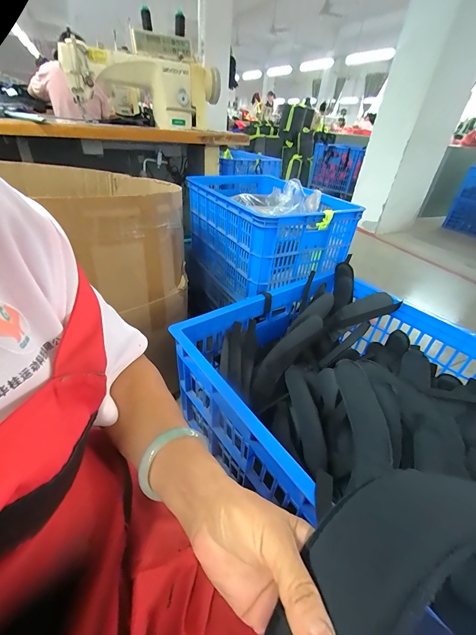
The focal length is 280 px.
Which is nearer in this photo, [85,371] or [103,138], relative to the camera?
[85,371]

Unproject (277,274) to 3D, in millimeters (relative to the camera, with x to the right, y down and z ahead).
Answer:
(126, -136, 891)

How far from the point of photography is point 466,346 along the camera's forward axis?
692 millimetres

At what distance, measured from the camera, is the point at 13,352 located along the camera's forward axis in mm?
167

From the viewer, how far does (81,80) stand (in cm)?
97.7

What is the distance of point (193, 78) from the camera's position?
3.592 ft

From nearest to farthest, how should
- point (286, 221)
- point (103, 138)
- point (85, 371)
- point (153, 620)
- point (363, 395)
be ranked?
point (85, 371) → point (153, 620) → point (363, 395) → point (286, 221) → point (103, 138)

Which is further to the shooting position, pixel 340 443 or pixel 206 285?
pixel 206 285

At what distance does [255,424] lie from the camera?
445 millimetres

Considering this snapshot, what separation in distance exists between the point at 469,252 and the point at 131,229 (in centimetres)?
261.4

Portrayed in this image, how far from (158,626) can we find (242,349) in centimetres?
53.5

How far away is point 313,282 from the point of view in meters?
0.908

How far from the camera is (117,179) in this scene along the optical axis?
3.322 feet

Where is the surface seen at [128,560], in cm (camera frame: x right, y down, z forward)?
(-9.8, 21.8, 25.1)

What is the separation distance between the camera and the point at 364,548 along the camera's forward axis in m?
0.197

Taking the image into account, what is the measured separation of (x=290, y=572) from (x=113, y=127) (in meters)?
1.310

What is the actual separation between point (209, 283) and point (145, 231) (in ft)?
1.629

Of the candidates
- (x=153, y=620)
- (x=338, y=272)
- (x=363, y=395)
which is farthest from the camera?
(x=338, y=272)

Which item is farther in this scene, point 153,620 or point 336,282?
point 336,282

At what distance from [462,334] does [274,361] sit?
47.1 cm

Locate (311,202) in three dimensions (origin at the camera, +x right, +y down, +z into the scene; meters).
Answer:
(0.222, -0.346, 0.843)

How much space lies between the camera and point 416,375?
0.731 metres

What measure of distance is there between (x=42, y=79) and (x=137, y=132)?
1395 millimetres
